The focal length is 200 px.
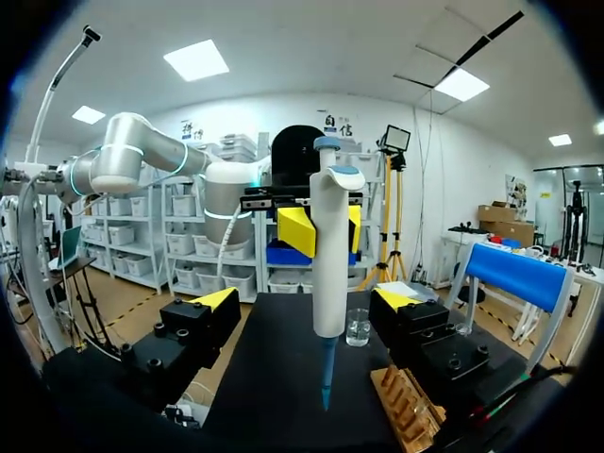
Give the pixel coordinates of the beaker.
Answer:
(358,327)

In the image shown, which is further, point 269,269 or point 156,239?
point 156,239

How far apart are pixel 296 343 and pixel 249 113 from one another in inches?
102.96

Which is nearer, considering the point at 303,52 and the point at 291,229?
the point at 291,229

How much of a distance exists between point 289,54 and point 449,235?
9.152ft

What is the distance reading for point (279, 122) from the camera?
229.3 cm

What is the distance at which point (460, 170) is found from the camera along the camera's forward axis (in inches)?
94.27

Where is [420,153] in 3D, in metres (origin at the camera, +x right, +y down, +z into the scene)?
(1.612, -0.946, 2.362)

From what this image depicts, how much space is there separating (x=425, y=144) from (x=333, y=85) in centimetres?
152.7

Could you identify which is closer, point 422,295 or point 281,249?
point 422,295

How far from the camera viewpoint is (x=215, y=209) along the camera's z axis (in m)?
0.350

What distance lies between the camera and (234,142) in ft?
5.875

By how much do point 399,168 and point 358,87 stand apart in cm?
122.7

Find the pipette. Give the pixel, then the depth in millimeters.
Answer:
(328, 245), 128 millimeters

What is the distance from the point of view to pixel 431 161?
2376 mm

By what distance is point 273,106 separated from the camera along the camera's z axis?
2274 millimetres

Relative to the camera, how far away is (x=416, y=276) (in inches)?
93.97

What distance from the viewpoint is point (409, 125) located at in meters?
2.333

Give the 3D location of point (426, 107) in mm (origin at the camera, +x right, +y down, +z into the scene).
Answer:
(1816, -1714, 2247)
